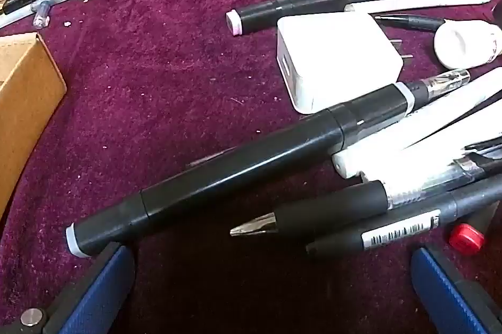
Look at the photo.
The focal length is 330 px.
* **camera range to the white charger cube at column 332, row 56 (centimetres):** 14
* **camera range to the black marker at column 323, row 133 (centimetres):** 11
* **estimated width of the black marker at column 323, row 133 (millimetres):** 14
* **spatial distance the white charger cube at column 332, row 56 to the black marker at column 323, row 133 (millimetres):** 41
